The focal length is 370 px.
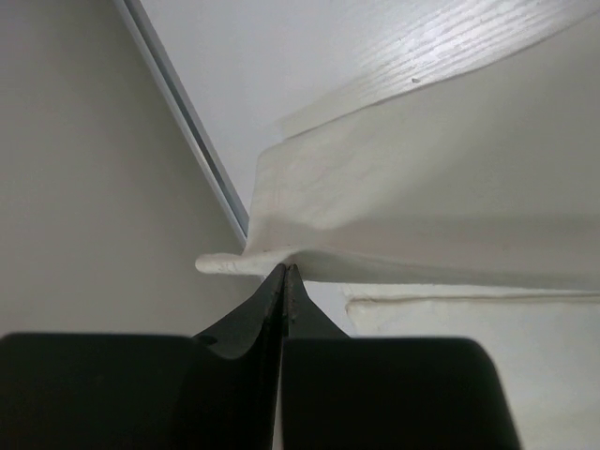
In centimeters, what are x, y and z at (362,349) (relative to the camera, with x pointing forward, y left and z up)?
(3.3, -0.6, -1.1)

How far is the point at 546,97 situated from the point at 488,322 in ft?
0.415

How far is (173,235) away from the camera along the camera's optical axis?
0.304 metres

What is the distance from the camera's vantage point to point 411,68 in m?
0.171

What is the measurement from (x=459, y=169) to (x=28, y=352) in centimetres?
18.1

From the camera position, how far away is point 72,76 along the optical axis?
262 millimetres

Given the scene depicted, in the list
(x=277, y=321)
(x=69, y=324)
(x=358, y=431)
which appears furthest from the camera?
(x=69, y=324)

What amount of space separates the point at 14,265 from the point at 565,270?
0.306 m

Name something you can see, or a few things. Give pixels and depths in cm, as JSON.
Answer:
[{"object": "white cloth", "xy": [421, 187], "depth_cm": 19.0}]

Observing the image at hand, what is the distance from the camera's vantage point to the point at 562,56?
0.140m

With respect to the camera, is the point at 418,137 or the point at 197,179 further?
the point at 197,179

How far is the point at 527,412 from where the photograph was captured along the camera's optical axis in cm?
22.9

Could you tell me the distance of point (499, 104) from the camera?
6.21 inches

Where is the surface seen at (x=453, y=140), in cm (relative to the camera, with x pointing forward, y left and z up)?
(17.4, -7.3, 4.2)

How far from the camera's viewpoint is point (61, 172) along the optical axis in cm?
25.0

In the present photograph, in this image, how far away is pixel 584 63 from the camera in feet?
0.451

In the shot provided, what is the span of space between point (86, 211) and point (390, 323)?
22.8 cm

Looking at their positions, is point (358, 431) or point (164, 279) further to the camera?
point (164, 279)
